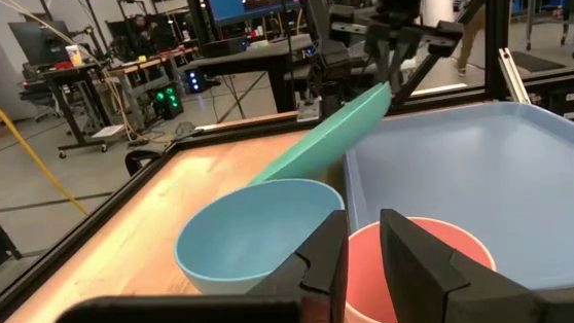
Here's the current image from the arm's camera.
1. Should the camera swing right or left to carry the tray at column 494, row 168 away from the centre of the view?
Left
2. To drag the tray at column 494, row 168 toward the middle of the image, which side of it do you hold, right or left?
Left
